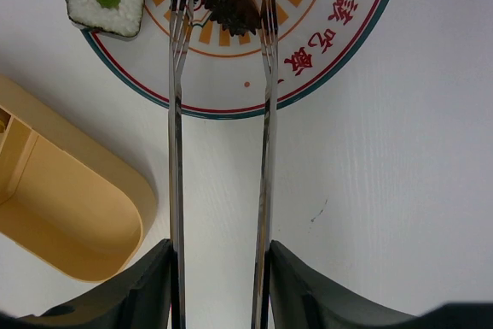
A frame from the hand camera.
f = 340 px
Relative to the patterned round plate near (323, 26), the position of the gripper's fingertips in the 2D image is lower.
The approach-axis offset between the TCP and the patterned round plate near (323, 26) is 5.1 inches.
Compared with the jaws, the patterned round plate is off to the right.
